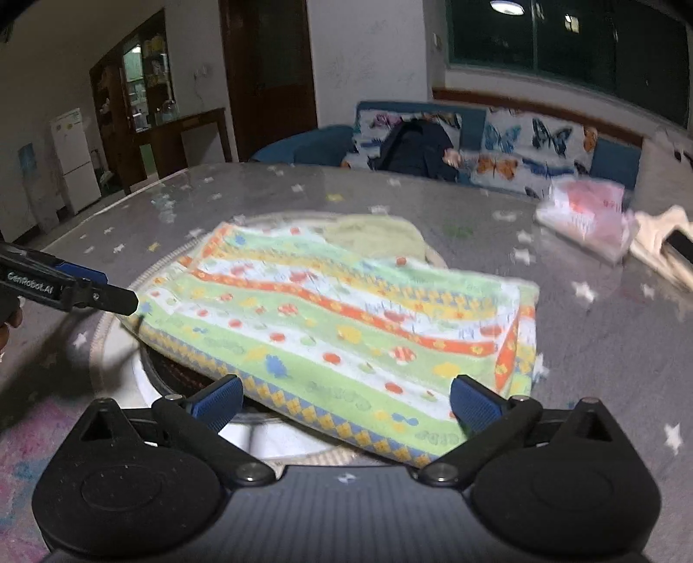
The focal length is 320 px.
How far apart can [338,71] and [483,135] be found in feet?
3.40

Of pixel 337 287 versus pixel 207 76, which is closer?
pixel 337 287

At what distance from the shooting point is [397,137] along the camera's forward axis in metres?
1.27

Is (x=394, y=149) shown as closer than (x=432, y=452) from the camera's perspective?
No

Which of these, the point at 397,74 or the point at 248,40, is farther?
the point at 248,40

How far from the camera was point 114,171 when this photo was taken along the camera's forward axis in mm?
3463

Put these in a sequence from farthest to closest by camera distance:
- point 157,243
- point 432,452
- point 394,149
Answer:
point 394,149
point 157,243
point 432,452

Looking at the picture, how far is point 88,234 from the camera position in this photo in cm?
43.7

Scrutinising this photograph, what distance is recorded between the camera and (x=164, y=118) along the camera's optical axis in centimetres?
225.2

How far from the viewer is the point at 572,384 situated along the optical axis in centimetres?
15.8

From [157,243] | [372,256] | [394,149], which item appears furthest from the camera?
[394,149]

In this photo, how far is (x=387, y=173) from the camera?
1.625 ft

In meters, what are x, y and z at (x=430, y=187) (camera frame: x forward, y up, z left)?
(0.435, 0.162, -0.122)

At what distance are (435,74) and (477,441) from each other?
221.8 centimetres

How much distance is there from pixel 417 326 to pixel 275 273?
11.6 centimetres

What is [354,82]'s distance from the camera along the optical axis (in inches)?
66.92

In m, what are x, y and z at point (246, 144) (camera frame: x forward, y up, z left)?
(2.417, 1.320, 0.852)

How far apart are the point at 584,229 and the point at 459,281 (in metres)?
0.19

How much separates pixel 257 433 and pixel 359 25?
217.1cm

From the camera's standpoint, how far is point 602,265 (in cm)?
25.9

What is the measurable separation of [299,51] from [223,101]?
797 millimetres

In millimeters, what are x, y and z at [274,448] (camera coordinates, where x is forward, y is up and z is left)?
(143, -74, 36)

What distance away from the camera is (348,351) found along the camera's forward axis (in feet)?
0.57
